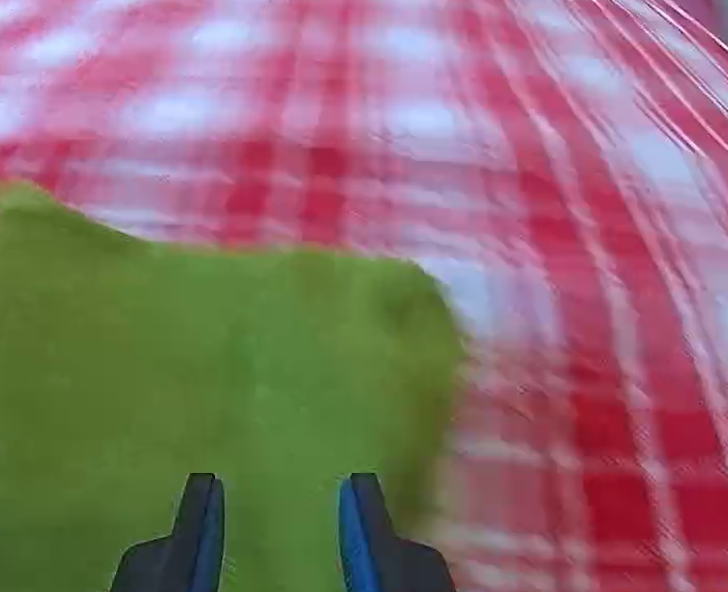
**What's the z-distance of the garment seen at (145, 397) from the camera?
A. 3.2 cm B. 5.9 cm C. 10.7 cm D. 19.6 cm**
D

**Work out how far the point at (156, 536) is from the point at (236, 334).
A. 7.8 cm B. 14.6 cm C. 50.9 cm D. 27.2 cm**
A

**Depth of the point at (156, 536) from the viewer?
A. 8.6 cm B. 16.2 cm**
B

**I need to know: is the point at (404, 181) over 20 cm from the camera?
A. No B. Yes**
B

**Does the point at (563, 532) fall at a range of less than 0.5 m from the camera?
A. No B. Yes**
B

